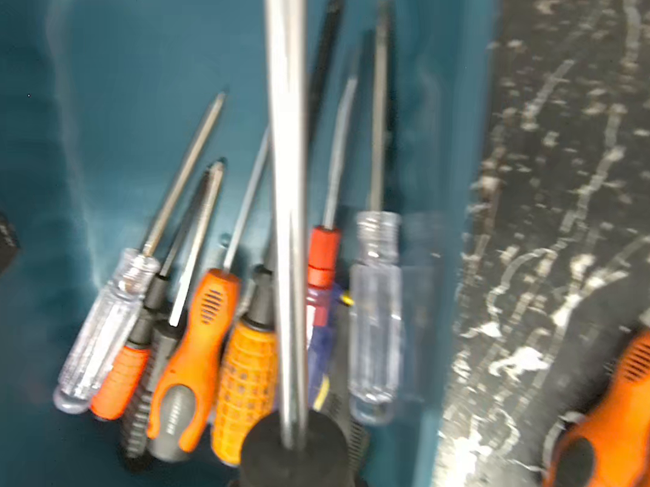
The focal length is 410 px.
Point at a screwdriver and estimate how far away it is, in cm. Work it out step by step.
Pixel: (105, 331)
Endpoints: (65, 412), (224, 92)
Size in the image = √((224 − 65)² + (412 − 92)²) = 357 px
Real size ≈ 15.2 cm
Distance from the camera = focal length × real size ÷ size in the image = 410 × 15.2 ÷ 357 = 17.5 cm
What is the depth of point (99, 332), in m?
0.181
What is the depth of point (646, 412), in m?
0.150
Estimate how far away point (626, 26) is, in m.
0.151
